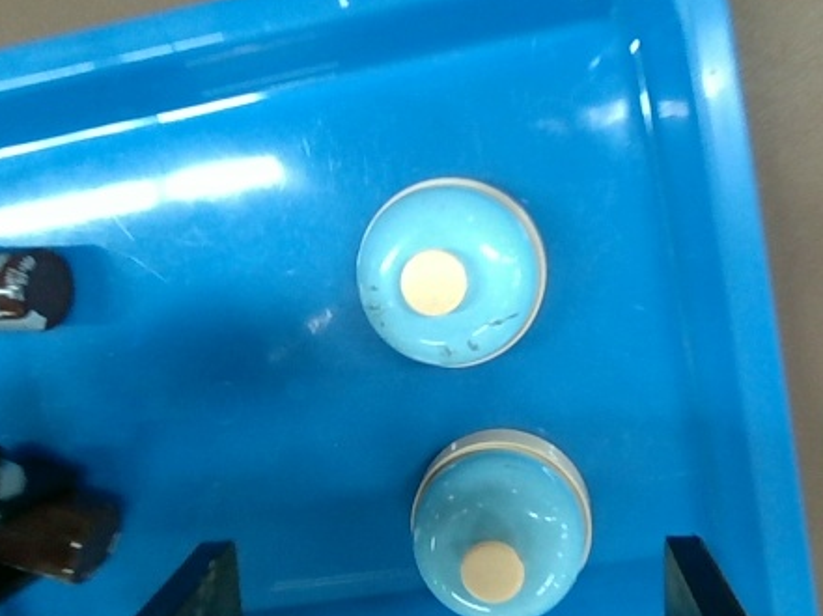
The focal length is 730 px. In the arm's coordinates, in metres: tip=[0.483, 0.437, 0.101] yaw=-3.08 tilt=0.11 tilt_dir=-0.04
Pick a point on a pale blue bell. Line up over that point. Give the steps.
Pale blue bell: at (499, 527)
Spot straight below the gripper: (493, 434)
Offset right in the picture ≈ 0.004 m
Offset up in the picture ≈ -0.022 m
Picture right, in the arm's axes = (cos(yaw), sin(yaw)) = (cos(-3.08), sin(-3.08)) = (-0.998, -0.062)
Picture up, in the arm's axes = (-sin(yaw), cos(yaw)) = (0.062, -0.998)
Move = offset right × picture right + offset up × picture up = 0.004 × (-0.998, -0.062) + (-0.022) × (0.062, -0.998) = (-0.005, 0.022) m
Goal = tip + move = (0.483, 0.437) + (-0.005, 0.022) = (0.478, 0.459) m
Length of the move = √((-0.005)² + 0.022²) = 0.023 m
Lined up before the move (within 0.02 m)? 0.023 ≥ 0.02, so no
